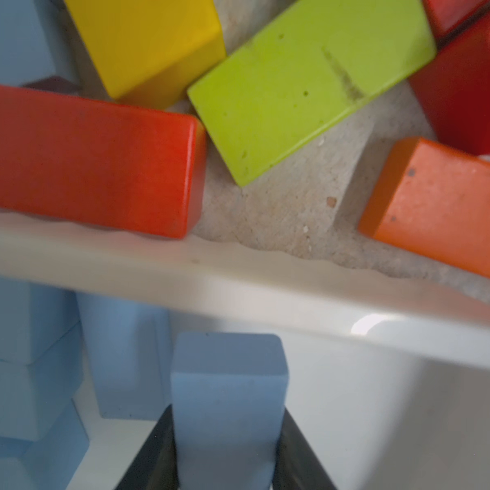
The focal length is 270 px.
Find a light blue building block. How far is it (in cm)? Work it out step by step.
Location: (229, 370)
Edges: (172, 411), (284, 411)
Span in pixels = 284 - 172 = 112 px
Real span ~ 2.8 cm
Distance = focal length * real span / span in pixels = 270 * 2.8 / 112 = 6.8 cm
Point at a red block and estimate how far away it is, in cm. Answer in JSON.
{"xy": [76, 159], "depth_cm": 7.0}
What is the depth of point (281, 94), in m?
0.073
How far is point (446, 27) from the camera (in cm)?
6.8
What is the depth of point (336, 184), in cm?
9.2
